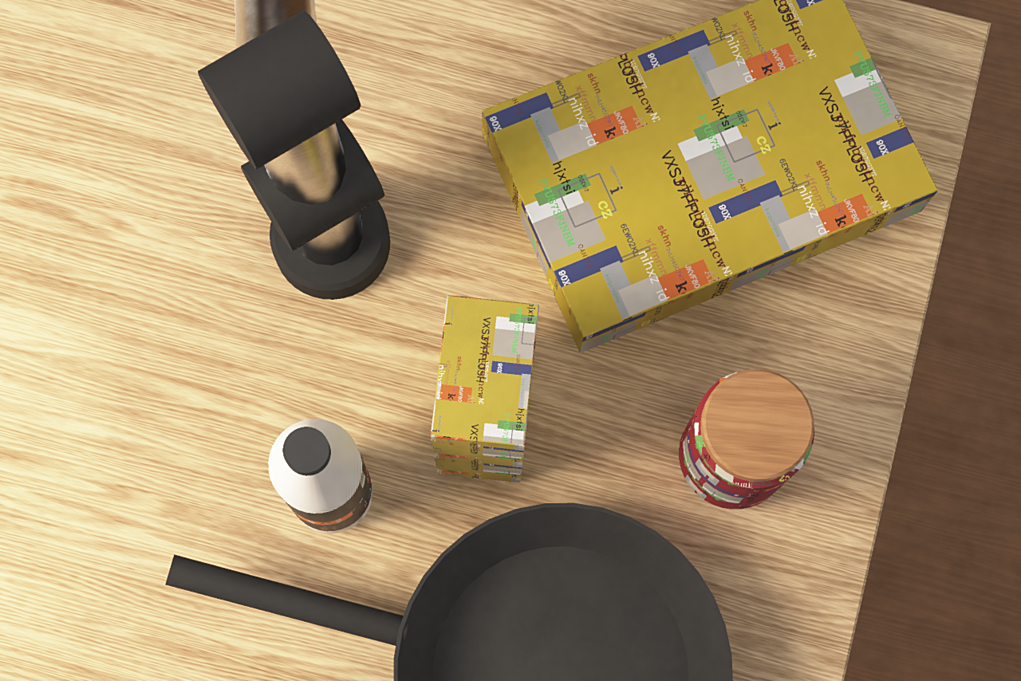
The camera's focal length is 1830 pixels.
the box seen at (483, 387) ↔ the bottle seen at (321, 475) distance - 0.12 m
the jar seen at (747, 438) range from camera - 1.24 m
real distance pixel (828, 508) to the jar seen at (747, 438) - 0.16 m
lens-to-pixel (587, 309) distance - 1.34 m
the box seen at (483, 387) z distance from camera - 1.21 m
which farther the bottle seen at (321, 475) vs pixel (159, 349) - pixel (159, 349)
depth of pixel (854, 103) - 1.38 m
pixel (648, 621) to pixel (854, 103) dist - 0.42 m
